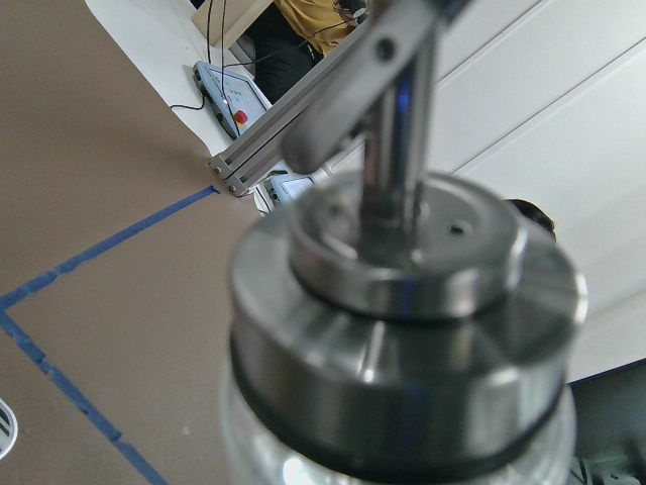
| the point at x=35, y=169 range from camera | 0.428 m. |
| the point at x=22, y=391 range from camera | 0.314 m. |
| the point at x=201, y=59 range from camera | 1.133 m. |
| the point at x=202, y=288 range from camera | 0.514 m. |
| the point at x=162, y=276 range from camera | 0.476 m. |
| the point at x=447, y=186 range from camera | 0.156 m. |
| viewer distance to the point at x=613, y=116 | 2.191 m. |
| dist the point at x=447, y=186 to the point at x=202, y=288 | 0.404 m. |
